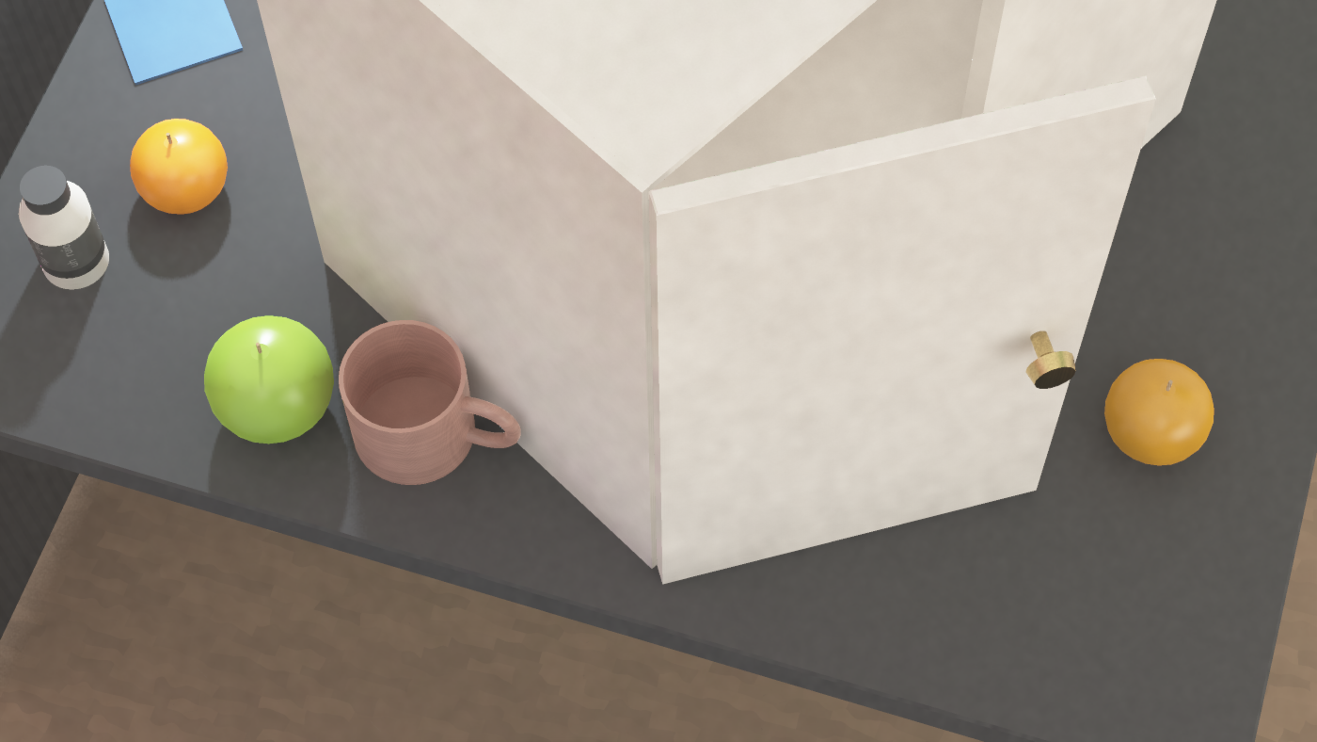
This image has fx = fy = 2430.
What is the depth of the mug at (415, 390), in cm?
157.5
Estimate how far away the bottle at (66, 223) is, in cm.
155.0
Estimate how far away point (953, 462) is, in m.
1.494
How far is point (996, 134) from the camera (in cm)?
116.4
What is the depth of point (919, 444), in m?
1.457
